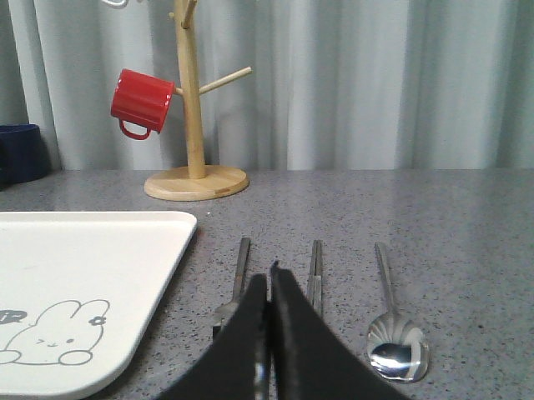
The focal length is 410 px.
Query: Left of the end effector or right of it, where's the slim shiny metal handle @ [380, 249]?
A. left
B. right
Result: B
Query: Is the fork @ [223, 312] still farther away than 30 centimetres along the line the tool tip is pointing?
A. Yes
B. No
Result: B
Query: How far the fingers are from the spoon @ [397, 345]?
A. 17.2 centimetres
B. 26.5 centimetres
Result: A
Query: alignment move for the fork @ [223, 312]?
A. right by 3.4 centimetres; up by 11.7 centimetres
B. right by 3.4 centimetres; down by 11.7 centimetres
C. left by 3.4 centimetres; down by 11.7 centimetres
D. left by 3.4 centimetres; up by 11.7 centimetres
Result: C
